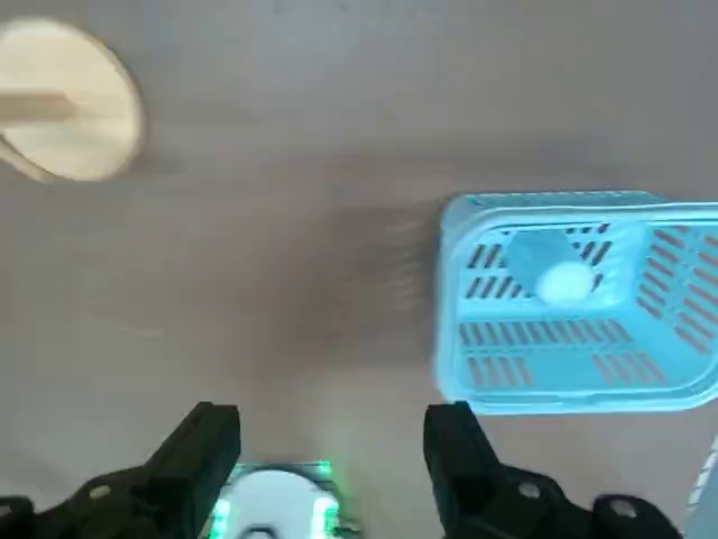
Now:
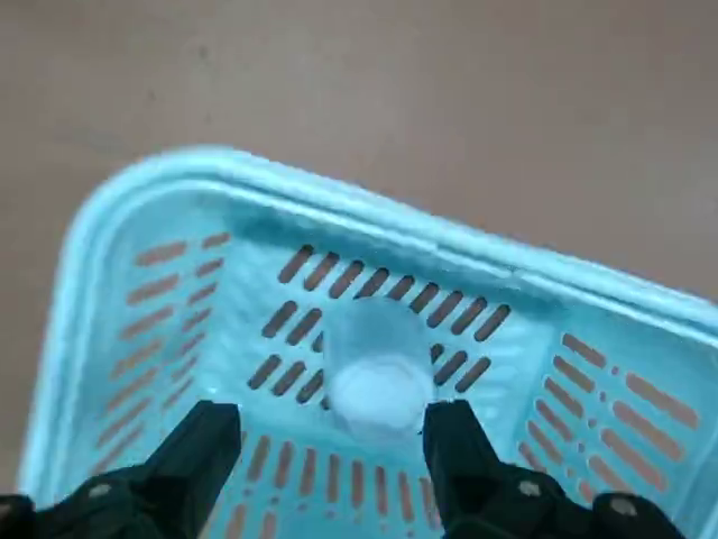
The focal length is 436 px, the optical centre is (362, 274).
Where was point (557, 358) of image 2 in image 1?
[655, 230]
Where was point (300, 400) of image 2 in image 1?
[497, 297]
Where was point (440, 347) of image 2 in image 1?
[577, 243]
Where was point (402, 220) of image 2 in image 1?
[585, 215]
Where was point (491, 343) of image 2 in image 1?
[608, 232]
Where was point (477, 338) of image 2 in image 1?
[599, 232]
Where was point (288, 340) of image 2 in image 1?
[483, 266]
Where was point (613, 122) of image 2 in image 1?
[672, 68]
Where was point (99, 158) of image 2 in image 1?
[352, 199]
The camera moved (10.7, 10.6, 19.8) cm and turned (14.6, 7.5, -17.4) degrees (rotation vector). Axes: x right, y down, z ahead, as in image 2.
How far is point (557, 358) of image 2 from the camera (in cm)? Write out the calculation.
Same point in image 1: (655, 230)
Lens distortion: small
Corrected for the turn = (655, 230) rotated by (-14.6, -7.5, 17.4) degrees = (570, 417)
Disparity in y = 417 - 358 = 59 px
Pixels from centre = 417 - 274 = 143 px
Depth = (focal length * move down - pixels from centre * move ahead) / disparity = (436 * 10.6 - 143 * 19.8) / 59 = (4621.6 - 2831.4) / 59 = 1790.2 / 59 = 30.3 cm
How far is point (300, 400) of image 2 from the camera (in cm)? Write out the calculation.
Same point in image 1: (497, 297)
Lens distortion: small
Corrected for the turn = (497, 297) rotated by (-14.6, -7.5, 17.4) degrees = (413, 441)
Disparity in x = 413 - 300 = 113 px
Pixels from centre = 413 - 362 = 51 px
Depth = (focal length * move right - pixels from centre * move ahead) / disparity = (436 * 10.7 - 51 * 19.8) / 113 = (4665.2 - 1009.8) / 113 = 3655.4 / 113 = 32.3 cm
